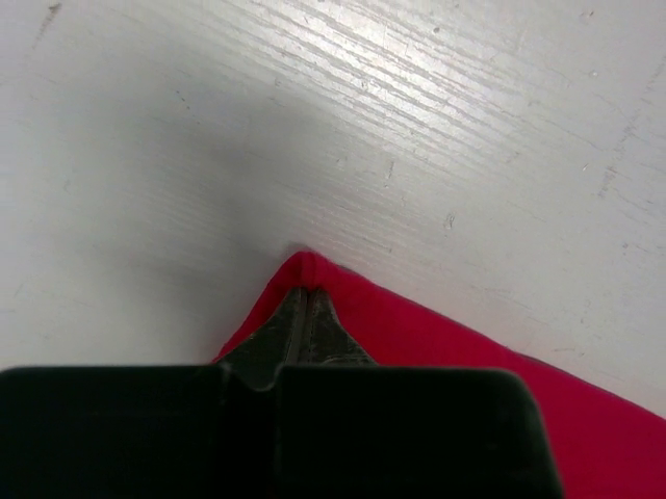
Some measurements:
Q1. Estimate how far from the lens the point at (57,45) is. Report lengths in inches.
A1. 5.2

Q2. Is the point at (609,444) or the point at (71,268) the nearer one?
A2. point at (71,268)

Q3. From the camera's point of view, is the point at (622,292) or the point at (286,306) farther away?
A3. point at (622,292)

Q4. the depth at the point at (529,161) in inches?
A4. 6.1

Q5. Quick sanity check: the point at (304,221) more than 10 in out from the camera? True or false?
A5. False

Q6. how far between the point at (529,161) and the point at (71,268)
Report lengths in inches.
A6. 7.2

